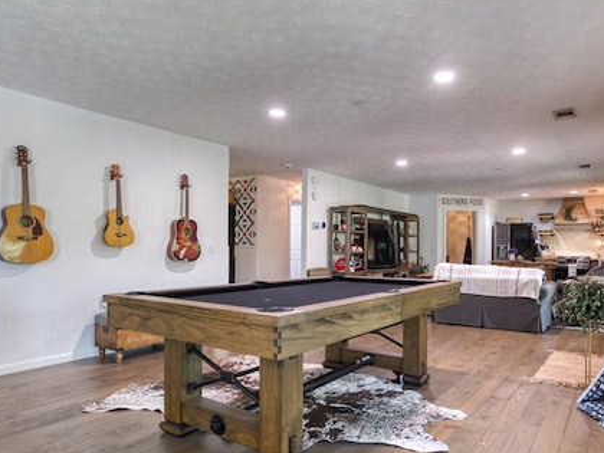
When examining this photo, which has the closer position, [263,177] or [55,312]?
[55,312]

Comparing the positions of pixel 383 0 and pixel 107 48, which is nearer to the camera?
pixel 383 0

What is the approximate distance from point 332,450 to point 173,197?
3.52 m

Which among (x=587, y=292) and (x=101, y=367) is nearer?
(x=587, y=292)

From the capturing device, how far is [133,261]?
473 cm

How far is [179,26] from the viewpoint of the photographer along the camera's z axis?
271cm

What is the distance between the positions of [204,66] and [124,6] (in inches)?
31.4

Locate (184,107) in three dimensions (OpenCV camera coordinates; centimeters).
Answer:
(-104, -107, 418)

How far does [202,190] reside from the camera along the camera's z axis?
212 inches

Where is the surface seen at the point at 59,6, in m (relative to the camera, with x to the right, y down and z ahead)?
(-1.28, -1.16, 2.54)

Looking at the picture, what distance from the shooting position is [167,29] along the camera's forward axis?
275 centimetres

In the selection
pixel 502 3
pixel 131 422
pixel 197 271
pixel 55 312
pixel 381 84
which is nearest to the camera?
pixel 502 3

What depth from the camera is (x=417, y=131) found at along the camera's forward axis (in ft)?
15.9

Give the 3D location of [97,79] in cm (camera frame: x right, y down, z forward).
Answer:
(-154, -111, 357)

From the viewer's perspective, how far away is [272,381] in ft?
6.89

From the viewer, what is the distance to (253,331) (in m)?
1.84

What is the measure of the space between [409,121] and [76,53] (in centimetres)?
289

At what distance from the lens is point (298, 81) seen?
349cm

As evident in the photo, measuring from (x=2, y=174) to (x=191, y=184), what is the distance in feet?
6.05

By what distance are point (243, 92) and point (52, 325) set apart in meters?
2.66

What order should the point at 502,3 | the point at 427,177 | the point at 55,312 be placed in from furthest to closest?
the point at 427,177, the point at 55,312, the point at 502,3

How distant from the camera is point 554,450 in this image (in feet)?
7.30

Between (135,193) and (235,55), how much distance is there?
7.33 ft
